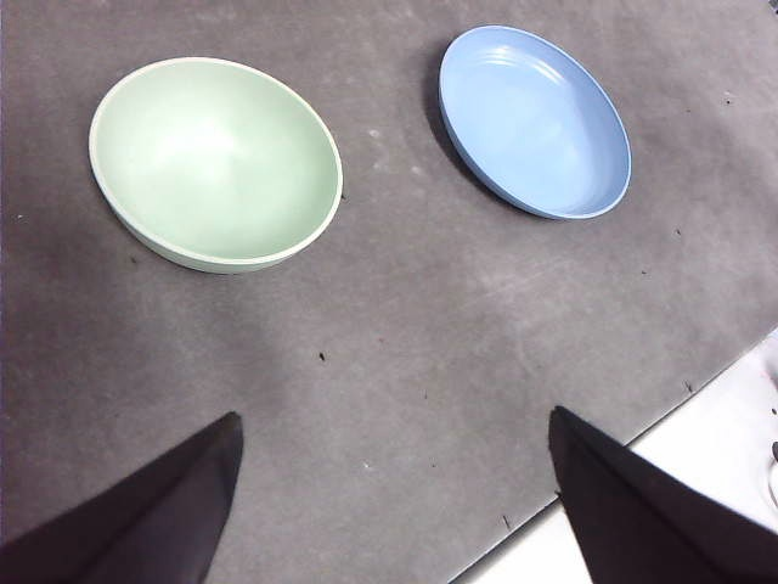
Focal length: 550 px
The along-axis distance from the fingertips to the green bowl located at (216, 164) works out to 26.1 centimetres.
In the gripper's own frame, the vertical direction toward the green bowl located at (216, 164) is up.
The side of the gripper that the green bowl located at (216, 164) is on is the left.
